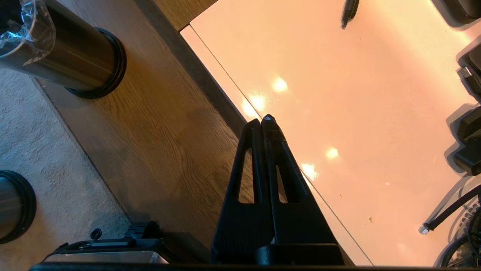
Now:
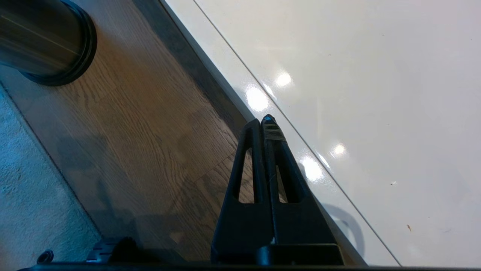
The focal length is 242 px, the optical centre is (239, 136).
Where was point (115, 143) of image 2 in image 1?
[141, 146]
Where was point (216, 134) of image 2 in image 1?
[224, 138]
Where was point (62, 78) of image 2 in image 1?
[98, 92]
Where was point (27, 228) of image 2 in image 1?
[70, 214]
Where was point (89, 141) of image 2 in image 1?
[120, 144]
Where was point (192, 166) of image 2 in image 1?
[205, 165]
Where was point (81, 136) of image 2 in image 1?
[113, 140]
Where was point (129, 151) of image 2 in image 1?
[153, 152]
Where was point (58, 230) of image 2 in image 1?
[95, 216]
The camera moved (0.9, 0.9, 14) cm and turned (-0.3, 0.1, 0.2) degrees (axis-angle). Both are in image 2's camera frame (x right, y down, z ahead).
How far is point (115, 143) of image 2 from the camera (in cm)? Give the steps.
In image 1: (141, 146)
Lens distortion: small
Corrected for the turn = (141, 146) rotated by (0.3, -0.1, -0.2) degrees = (141, 145)
Disparity in x = 141 - 115 = 26 px
Pixels from centre = 141 - 239 = -98 px
Depth = (focal length * move right - pixels from centre * move ahead) / disparity = (242 * 0.9 - (-98) * 14) / 26 = (217.8 - (-1372)) / 26 = 1589.8 / 26 = 61.1 cm
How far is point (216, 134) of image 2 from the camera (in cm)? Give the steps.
In image 1: (224, 138)
Lens distortion: small
Corrected for the turn = (224, 138) rotated by (0.3, -0.1, -0.2) degrees = (224, 137)
Disparity in x = 224 - 216 = 8 px, too small to triangulate
Depth by eye: about 59.2 cm
